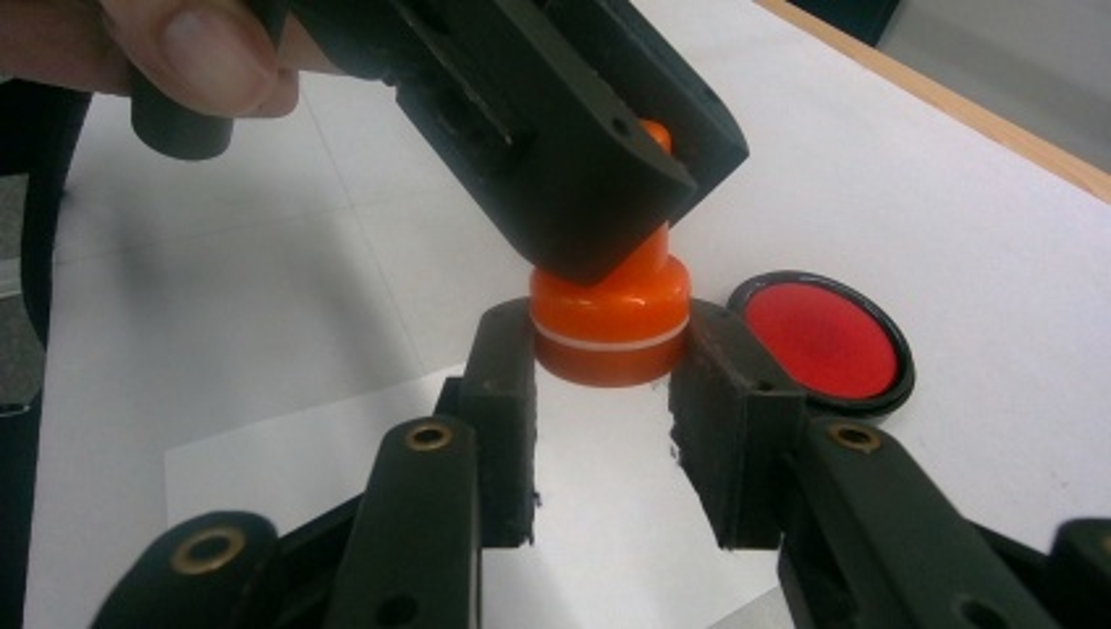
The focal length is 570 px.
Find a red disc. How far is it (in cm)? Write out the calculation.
Location: (818, 334)
Edge pixels: (772, 286), (880, 394)
Size in pixels = √((880 − 772)² + (394 − 286)²) = 153 px
True size ≈ 5.5 cm
Depth = focal length × true size ÷ size in pixels = 570 × 5.5 ÷ 153 = 20.5 cm
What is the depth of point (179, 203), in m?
0.237
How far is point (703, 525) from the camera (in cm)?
16.6
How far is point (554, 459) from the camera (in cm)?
17.5
